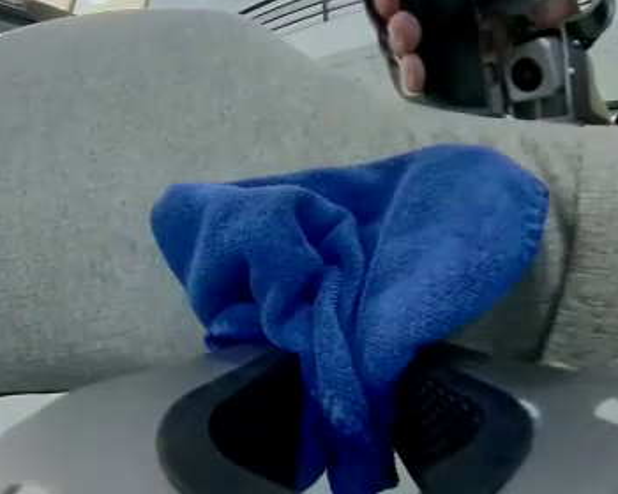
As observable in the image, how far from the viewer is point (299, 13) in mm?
2794

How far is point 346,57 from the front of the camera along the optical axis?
106.32 inches

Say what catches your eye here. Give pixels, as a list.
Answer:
- grey chair [18, 200]

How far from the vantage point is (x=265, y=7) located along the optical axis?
117.46 inches

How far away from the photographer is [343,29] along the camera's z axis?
247.4 cm

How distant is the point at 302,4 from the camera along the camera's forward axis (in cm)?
274.5

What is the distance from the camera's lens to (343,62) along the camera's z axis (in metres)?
2.879

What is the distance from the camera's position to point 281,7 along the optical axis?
288.4cm
